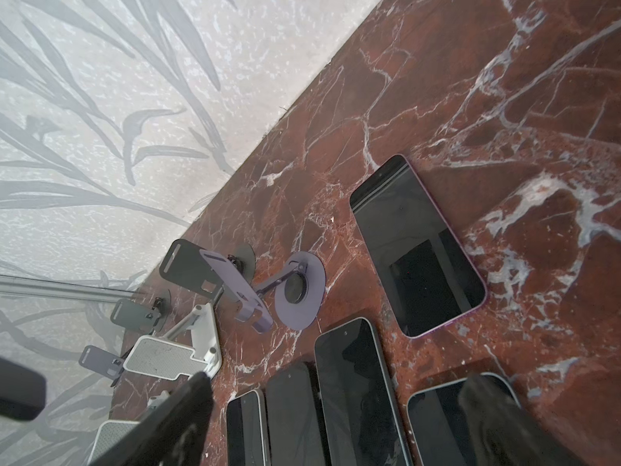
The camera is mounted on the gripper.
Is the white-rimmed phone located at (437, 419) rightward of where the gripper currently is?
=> Yes.
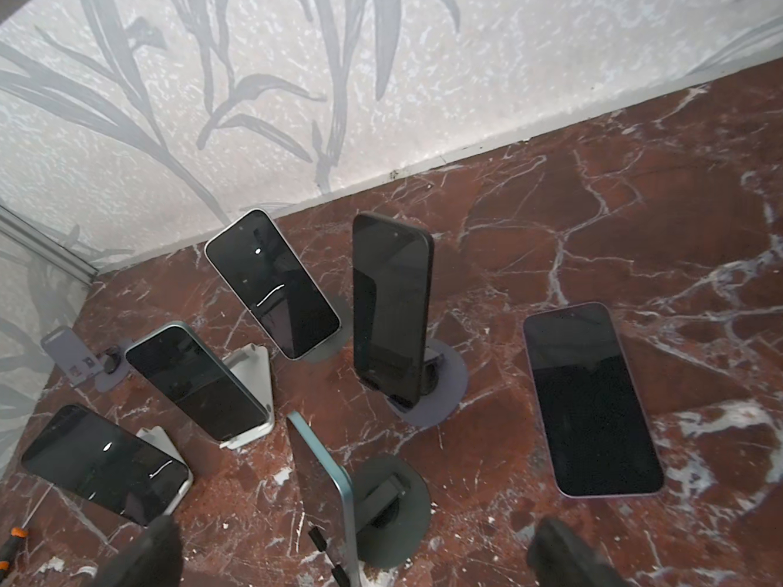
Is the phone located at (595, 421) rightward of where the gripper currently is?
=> Yes.
